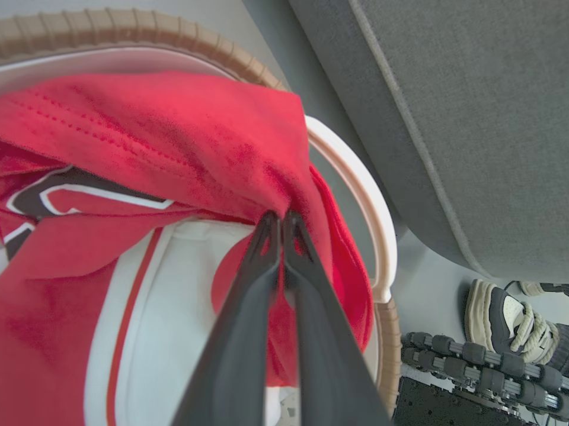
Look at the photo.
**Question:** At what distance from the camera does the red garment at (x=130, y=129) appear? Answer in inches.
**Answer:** 3.6 in

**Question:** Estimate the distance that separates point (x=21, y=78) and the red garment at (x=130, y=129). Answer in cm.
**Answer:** 3.8 cm

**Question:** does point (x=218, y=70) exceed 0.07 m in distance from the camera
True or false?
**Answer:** true

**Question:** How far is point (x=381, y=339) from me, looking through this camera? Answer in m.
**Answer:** 0.168 m

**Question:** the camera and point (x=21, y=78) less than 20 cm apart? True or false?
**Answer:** true

